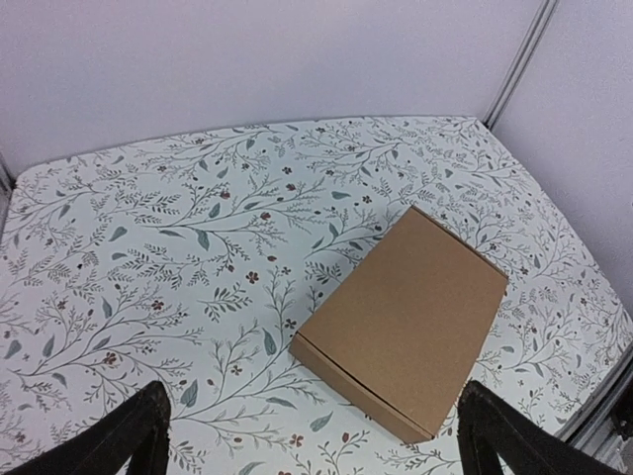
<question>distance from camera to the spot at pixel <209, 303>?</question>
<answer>It's 40 cm away.</answer>
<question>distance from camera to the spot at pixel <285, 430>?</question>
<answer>It's 32 cm away.</answer>
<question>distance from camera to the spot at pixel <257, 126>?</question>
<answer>It's 63 cm away.</answer>
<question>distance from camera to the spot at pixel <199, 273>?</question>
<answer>It's 42 cm away.</answer>
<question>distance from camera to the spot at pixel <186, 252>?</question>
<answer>It's 44 cm away.</answer>
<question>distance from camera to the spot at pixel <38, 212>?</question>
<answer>It's 43 cm away.</answer>
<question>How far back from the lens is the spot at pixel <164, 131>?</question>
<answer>The camera is 57 cm from the spot at pixel <164, 131>.</answer>
